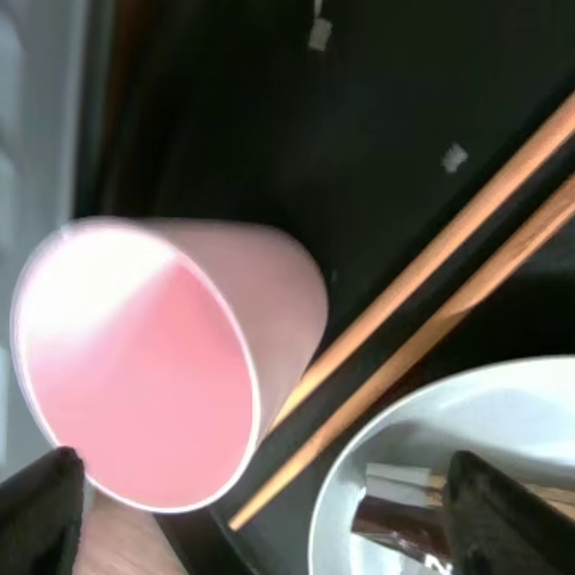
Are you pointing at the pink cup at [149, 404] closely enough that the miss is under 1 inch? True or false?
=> False
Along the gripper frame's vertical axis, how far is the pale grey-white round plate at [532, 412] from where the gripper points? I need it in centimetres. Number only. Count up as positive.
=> -4
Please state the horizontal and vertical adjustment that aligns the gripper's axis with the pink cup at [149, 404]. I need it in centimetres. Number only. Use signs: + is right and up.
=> -4, -3
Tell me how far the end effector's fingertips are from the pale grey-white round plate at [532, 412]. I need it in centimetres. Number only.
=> 11
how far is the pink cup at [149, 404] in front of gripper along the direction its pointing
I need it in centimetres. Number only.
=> 6
